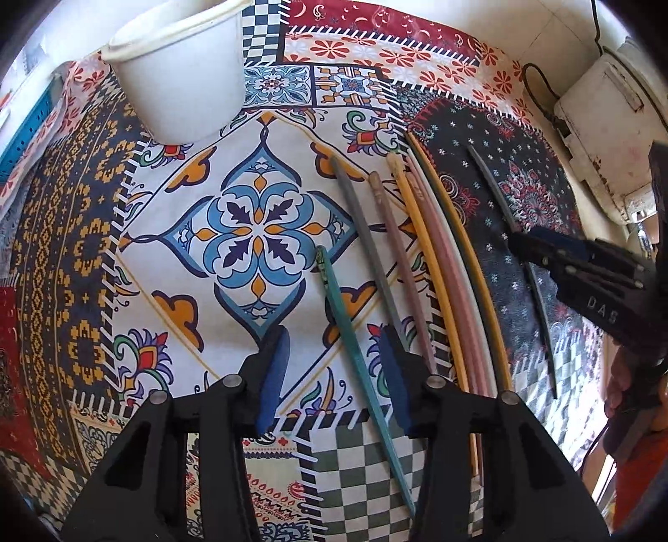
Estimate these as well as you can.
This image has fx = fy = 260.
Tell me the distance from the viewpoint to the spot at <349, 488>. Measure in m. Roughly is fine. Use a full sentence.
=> In camera coordinates, the spot at <349, 488> has a depth of 0.11 m.
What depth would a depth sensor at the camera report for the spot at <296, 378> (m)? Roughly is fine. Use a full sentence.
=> From where the picture was taken, the spot at <296, 378> is about 0.12 m away.
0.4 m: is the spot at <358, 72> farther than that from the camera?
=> no
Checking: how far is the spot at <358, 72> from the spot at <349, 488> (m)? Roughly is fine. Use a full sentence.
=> The segment joining the spot at <358, 72> and the spot at <349, 488> has a length of 0.32 m.
